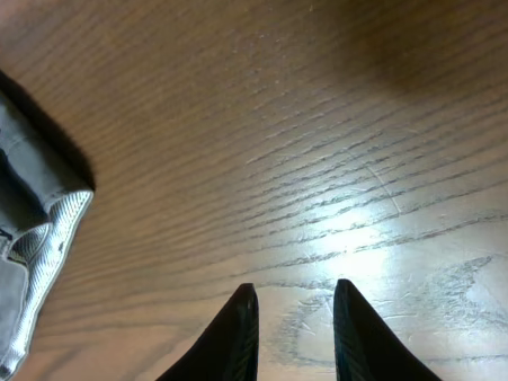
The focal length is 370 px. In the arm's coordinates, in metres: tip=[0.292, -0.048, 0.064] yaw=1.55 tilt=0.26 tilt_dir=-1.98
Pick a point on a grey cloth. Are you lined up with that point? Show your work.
Grey cloth: pixel (12, 196)
Spot straight below the gripper: (336, 198)
Error right in the picture ≈ -0.179 m
Error up in the picture ≈ -0.014 m
Picture right, in the arm's axes = (cos(yaw), sin(yaw)) = (cos(1.55), sin(1.55)) = (0.021, 1.000)
Picture up, in the arm's axes = (-sin(yaw), cos(yaw)) = (-1.000, 0.021)
Move = error right · picture right + error up · picture up = -0.179 · (0.021, 1.000) + (-0.014) · (-1.000, 0.021) = (0.010, -0.179) m
Goal = tip + move = (0.292, -0.048) + (0.010, -0.179) = (0.302, -0.227) m
Distance to move = √(0.010² + (-0.179)²) = 0.179 m
Lined up (within 0.02 m)? 0.179 ≥ 0.02, so no
